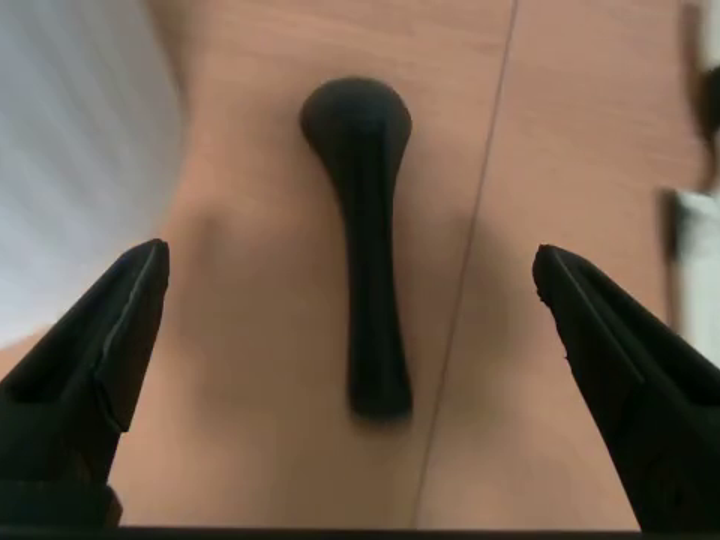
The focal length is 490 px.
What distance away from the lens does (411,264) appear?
0.657 ft

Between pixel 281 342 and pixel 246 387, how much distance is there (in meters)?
0.02

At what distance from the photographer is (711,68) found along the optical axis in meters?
0.27

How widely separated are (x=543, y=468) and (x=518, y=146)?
140mm

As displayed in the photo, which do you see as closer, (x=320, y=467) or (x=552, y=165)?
(x=320, y=467)

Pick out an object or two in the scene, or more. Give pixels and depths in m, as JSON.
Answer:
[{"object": "spoon", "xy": [365, 225], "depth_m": 0.184}]

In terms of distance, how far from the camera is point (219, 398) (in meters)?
0.17

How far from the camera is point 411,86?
24.3 cm

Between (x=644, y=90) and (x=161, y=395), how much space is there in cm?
26.8

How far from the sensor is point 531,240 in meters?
0.21

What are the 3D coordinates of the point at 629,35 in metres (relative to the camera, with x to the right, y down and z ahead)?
(0.146, -0.128, 0.278)

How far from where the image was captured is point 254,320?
0.593 feet

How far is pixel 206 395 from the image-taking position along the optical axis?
0.552 ft

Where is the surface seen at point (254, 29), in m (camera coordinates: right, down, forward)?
(-0.054, -0.122, 0.243)

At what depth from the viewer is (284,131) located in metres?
0.22

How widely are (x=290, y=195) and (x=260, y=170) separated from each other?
18 millimetres

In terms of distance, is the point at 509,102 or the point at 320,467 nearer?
the point at 320,467
